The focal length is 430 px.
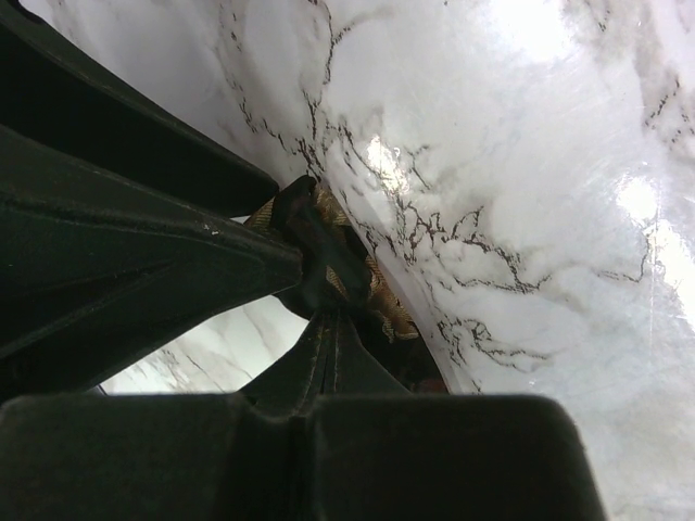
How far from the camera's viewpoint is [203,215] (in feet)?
0.332

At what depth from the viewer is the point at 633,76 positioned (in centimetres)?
10.3

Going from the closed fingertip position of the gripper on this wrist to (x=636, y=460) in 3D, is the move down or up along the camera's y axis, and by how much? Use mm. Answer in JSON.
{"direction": "down", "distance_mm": 44}

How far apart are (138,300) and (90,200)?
0.108ft

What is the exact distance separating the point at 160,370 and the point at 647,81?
220 mm

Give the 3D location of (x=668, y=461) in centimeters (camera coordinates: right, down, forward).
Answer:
(9.9, 6.2, 13.2)

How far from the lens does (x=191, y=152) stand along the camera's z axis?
12.3cm

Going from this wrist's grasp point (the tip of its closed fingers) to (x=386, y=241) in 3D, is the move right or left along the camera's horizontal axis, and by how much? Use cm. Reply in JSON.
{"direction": "right", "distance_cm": 1.8}

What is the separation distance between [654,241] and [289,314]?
0.398ft

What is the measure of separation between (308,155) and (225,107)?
0.116 feet

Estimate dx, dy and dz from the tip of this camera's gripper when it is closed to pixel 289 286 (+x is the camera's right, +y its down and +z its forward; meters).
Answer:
(-0.012, -0.013, -0.022)

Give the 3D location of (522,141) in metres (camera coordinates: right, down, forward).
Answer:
(0.048, -0.033, 0.117)

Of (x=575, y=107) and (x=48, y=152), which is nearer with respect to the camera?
(x=48, y=152)

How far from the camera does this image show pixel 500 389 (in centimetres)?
14.5

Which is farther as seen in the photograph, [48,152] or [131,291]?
[131,291]

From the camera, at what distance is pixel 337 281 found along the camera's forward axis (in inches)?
5.56

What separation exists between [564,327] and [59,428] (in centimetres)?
13.1

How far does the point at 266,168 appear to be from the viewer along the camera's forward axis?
5.89 inches

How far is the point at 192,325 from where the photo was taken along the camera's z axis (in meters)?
0.117

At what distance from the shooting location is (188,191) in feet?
0.430

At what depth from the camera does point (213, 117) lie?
15.0 cm

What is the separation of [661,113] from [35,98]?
0.493ft

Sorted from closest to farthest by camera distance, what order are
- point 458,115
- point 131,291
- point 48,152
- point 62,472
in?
1. point 62,472
2. point 48,152
3. point 131,291
4. point 458,115

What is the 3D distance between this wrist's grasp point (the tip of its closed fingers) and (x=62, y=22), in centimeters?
15.3

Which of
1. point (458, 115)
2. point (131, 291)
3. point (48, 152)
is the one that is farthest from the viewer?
point (458, 115)

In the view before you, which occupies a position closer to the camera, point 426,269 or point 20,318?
point 20,318

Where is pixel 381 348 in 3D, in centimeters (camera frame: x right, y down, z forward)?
(1.1, 3.0, 14.9)
